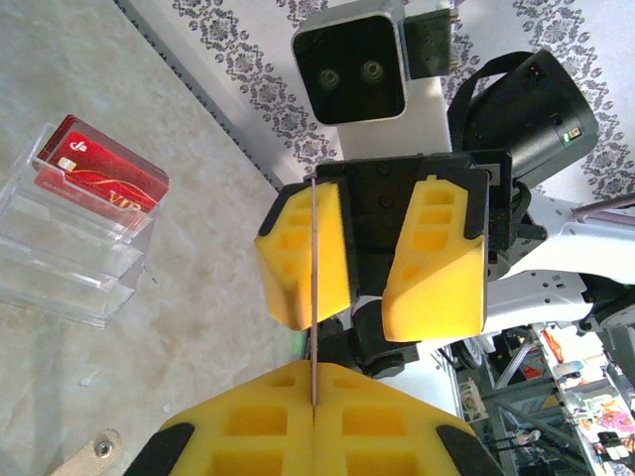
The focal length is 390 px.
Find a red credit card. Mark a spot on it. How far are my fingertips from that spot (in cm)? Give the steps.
Where the fingertips would meet: pixel (314, 383), depth ~ 9.4 cm
Red credit card: pixel (91, 163), depth ~ 30.1 cm
Ahead = object depth - fingertip depth = 30.1 - 9.4 = 20.7 cm
Right of the fingertips ~ -17.1 cm
Down from the fingertips ~ -9.5 cm
Distance = sqrt(ahead**2 + right**2 + down**2) = sqrt(20.7**2 + (-17.1)**2 + (-9.5)**2) = 28.5 cm
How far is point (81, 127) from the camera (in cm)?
29.3
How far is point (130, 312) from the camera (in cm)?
34.7
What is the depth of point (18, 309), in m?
0.28
